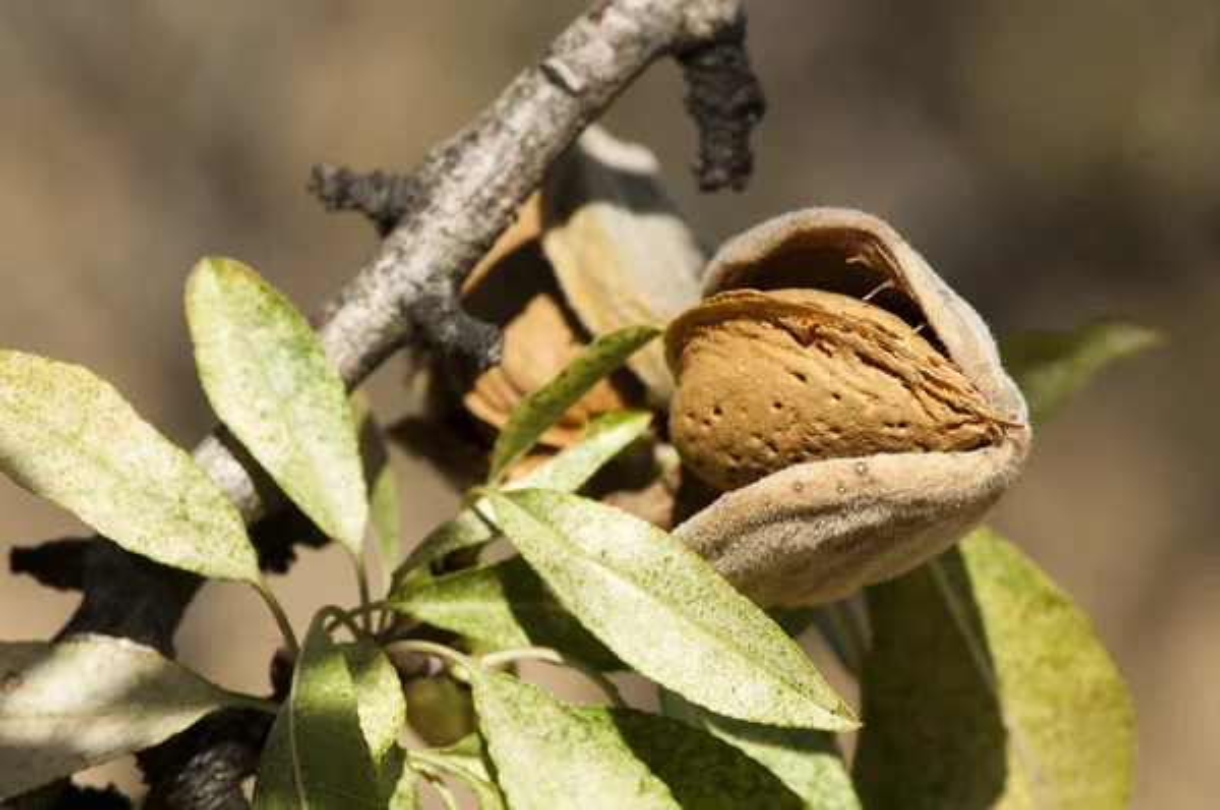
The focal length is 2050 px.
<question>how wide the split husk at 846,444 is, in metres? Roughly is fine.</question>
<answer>About 0.04 metres, judging by the image.</answer>
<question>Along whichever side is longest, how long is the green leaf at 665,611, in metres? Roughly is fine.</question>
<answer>Roughly 0.04 metres.</answer>
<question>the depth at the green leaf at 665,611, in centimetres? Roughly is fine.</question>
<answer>About 19 centimetres.</answer>
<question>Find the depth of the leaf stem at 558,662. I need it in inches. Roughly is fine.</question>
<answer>Around 8 inches.</answer>
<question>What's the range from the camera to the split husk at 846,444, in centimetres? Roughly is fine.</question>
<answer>Close to 19 centimetres.</answer>
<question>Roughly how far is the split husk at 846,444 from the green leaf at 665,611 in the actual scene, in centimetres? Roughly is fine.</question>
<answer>roughly 2 centimetres</answer>
